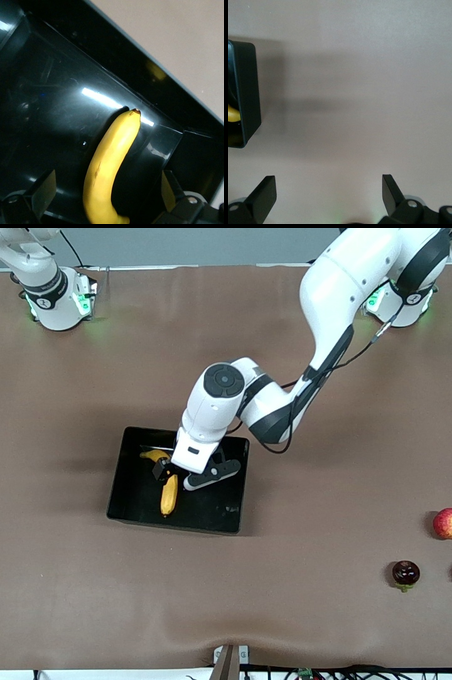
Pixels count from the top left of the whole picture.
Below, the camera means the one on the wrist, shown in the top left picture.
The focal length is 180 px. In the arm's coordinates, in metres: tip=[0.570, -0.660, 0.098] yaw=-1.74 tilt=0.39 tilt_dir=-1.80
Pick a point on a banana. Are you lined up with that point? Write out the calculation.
Banana: pixel (109, 163)
Where the gripper would land: (85, 150)
Offset right in the picture ≈ 0.024 m
Offset up in the picture ≈ -0.010 m
Picture right, in the arm's axes = (cos(yaw), sin(yaw)) = (cos(-1.74), sin(-1.74)) = (-0.168, -0.986)
Picture up, in the arm's axes = (-sin(yaw), cos(yaw)) = (0.986, -0.168)
Move = offset right × picture right + offset up × picture up = 0.024 × (-0.168, -0.986) + (-0.010) × (0.986, -0.168) = (-0.014, -0.022) m
Target = tip + move = (0.570, -0.660) + (-0.014, -0.022) = (0.556, -0.682) m
Distance to move = √((-0.014)² + (-0.022)²) = 0.026 m
Lined up (within 0.02 m)? 0.026 ≥ 0.02, so no
